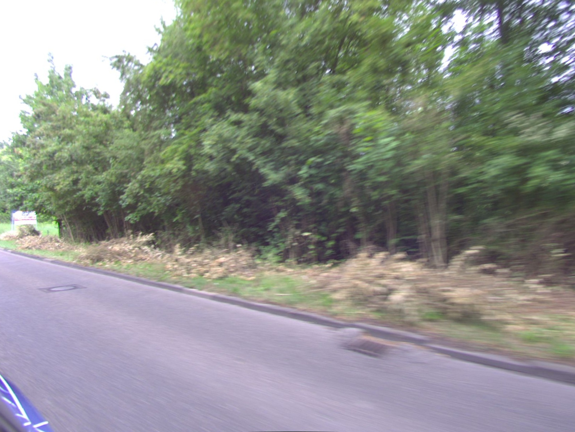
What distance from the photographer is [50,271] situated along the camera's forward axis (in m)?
11.3

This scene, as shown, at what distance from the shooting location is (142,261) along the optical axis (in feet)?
36.8

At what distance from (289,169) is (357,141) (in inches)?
93.8

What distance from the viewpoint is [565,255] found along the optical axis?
5.99 m

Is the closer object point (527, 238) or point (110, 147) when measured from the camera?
point (527, 238)

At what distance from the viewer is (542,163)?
6122mm

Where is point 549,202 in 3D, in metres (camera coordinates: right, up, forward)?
(5.11, 0.26, 6.87)

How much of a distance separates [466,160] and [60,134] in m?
17.1

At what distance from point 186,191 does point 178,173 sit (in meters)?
3.45

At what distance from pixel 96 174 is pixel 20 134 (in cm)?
1923

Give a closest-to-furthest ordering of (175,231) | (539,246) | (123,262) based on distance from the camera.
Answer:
(539,246)
(123,262)
(175,231)

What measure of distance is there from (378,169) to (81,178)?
1393cm

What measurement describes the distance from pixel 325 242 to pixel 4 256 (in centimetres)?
1570

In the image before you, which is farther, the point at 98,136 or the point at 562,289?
the point at 98,136

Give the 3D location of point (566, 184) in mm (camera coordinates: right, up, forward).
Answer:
(5121, 568, 6456)

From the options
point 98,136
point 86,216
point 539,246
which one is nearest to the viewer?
point 539,246

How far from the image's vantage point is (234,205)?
10.5 meters

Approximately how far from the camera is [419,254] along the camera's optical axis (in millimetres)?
9529

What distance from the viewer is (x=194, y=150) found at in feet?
34.2

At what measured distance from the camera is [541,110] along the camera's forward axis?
596 centimetres

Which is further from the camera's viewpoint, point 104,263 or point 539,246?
point 104,263

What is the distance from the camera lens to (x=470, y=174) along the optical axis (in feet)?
25.6

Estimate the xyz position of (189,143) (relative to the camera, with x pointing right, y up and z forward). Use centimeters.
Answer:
(-263, 189, 968)
